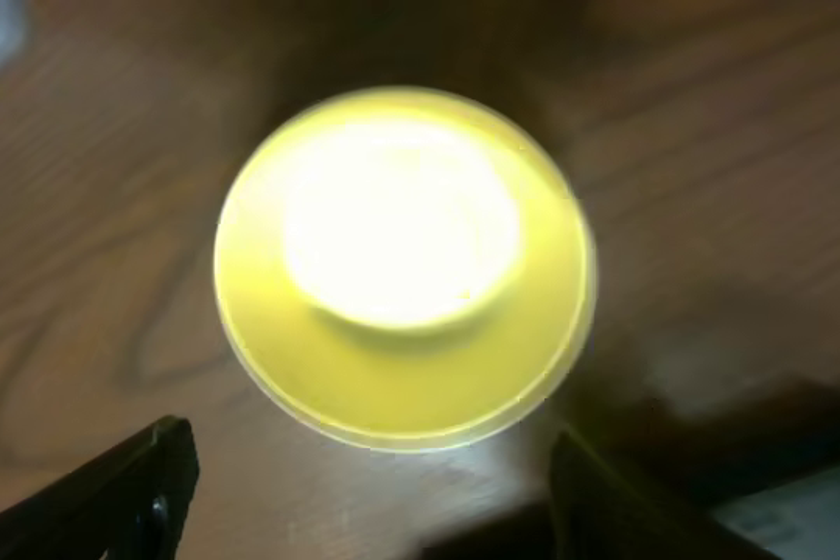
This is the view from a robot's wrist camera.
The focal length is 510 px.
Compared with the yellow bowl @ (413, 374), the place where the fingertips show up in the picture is lower.
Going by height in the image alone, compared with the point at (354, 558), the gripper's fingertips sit higher.
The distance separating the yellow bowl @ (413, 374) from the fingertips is 10 centimeters.
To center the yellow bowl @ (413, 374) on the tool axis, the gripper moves 2 centimeters to the right and 5 centimeters down.
